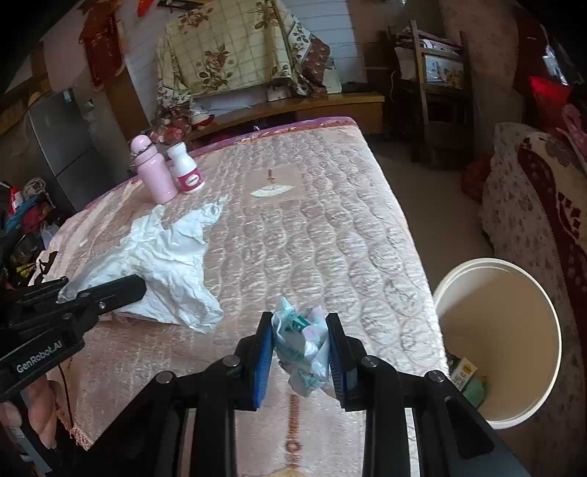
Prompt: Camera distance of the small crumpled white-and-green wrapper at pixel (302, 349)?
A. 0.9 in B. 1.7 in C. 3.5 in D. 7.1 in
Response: C

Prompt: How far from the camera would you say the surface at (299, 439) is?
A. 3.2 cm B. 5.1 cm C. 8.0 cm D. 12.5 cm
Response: D

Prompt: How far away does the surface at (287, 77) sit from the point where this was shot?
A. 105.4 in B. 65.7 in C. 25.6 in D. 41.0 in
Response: D

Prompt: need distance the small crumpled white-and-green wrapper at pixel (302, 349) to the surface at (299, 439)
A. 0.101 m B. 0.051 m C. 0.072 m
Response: A

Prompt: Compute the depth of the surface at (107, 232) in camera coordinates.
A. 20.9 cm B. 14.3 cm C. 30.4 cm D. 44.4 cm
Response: D

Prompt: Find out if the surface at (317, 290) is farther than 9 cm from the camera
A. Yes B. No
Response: A

